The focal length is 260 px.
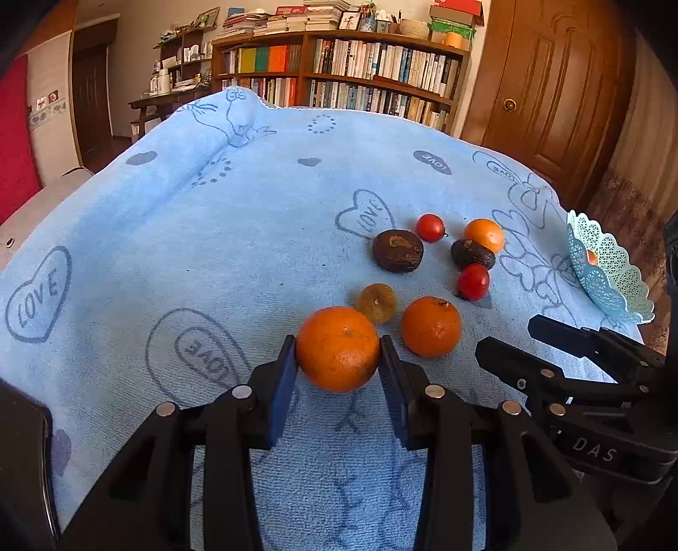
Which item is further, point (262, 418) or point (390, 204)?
point (390, 204)

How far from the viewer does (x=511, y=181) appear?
412mm

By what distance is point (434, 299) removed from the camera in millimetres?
147

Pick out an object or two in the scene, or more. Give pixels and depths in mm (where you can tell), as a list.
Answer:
- blue towel [169,237]: 185 mm
- bookshelf [339,71]: 1042 mm
- wooden door [546,85]
- basket [601,276]
- large orange [337,348]: 105 mm

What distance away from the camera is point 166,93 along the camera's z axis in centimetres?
138.4

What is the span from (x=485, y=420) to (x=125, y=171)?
30.0 cm

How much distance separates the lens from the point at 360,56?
94.0 cm

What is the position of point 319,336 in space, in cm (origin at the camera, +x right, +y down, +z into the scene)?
(-0.7, 2.5, 10.9)

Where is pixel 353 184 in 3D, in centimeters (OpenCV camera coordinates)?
(1.9, -10.5, 27.8)

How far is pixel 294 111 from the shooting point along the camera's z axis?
1.415 feet

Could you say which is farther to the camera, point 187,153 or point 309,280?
point 187,153

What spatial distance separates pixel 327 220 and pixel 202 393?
17.2 cm

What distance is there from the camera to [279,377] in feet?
0.287

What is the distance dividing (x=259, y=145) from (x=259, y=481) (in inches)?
14.58

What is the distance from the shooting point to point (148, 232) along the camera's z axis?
7.11 inches

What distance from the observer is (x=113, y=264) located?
147 millimetres

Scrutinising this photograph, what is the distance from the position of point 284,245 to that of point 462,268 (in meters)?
0.150

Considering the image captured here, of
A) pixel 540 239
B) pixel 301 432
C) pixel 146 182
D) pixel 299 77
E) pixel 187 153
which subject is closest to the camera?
pixel 301 432
